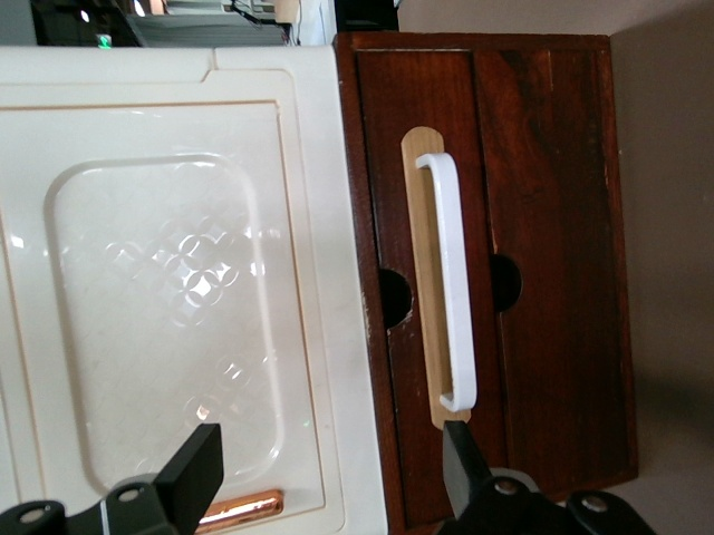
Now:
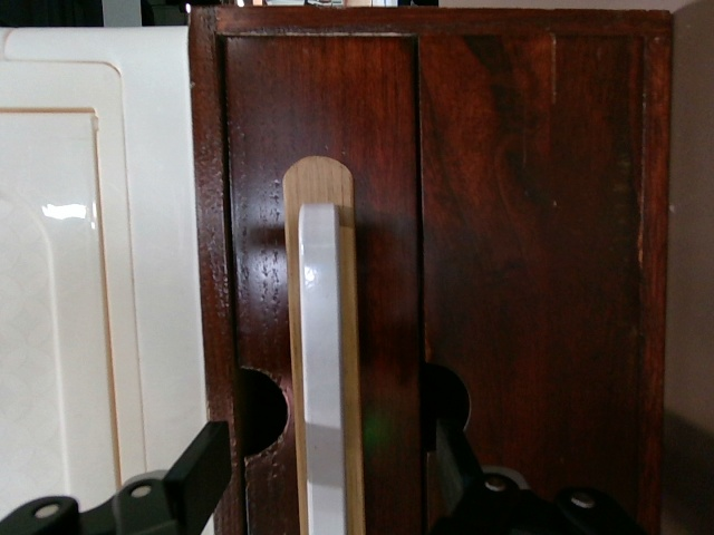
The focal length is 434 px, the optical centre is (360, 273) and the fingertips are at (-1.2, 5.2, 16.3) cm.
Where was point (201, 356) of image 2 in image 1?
[356, 262]
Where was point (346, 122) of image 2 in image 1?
[435, 105]
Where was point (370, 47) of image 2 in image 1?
[445, 58]
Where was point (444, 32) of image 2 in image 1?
[487, 48]
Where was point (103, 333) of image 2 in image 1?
[290, 251]
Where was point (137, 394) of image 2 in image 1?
[315, 291]
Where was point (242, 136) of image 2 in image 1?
[373, 115]
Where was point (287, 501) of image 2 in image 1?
[416, 357]
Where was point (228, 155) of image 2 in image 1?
[365, 128]
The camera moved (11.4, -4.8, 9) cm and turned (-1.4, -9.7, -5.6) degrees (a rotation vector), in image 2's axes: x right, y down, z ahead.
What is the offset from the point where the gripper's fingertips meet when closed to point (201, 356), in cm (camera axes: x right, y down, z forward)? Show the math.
Match in image 1: (356, 262)
Lens distortion: small
Corrected for the turn = (356, 262) rotated by (1.4, 9.7, 5.6) degrees = (432, 254)
Shift in x = 432 − 201 = 231 px
Pixels from centre = 432 − 360 = 72 px
Depth = (focal length × move right − pixels from centre × move ahead) ÷ shift = (434 × 11.4 − 72 × 9) ÷ 231 = (4947.6 − 648) ÷ 231 = 4299.6 ÷ 231 = 18.6 cm
Right of the camera = (x − centre x) × depth ÷ focal length = (201 − 360) × 18.6 ÷ 434 = -6.8 cm
Down from the camera = (y − centre y) × depth ÷ focal length = (356 − 273) × 18.6 ÷ 434 = 3.6 cm
Offset = (right, down, depth) − fingertips = (-6.8, 3.6, 18.6) − (-1.2, 5.2, 16.3) = (-5.6, -1.6, 2.3) cm
Is that point where the fingertips would close? no
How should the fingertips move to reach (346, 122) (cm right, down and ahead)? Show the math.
Match in image 1: (435, 105)
Lens distortion: small
Corrected for the turn = (435, 105) rotated by (1.4, 9.7, 5.6) degrees = (533, 96)
Shift in x = 533 − 346 = 187 px
Pixels from centre = 533 − 360 = 173 px
Depth = (focal length × move right − pixels from centre × move ahead) ÷ shift = (434 × 11.4 − 173 × 9) ÷ 187 = (4947.6 − 1557) ÷ 187 = 3390.6 ÷ 187 = 18.1 cm
Right of the camera = (x − centre x) × depth ÷ focal length = (346 − 360) × 18.1 ÷ 434 = -0.6 cm
Down from the camera = (y − centre y) × depth ÷ focal length = (122 − 273) × 18.1 ÷ 434 = -6.3 cm
Offset = (right, down, depth) − fingertips = (-0.6, -6.3, 18.1) − (-1.2, 5.2, 16.3) = (0.6, -11.5, 1.8) cm
Is that point where the fingertips would close? no
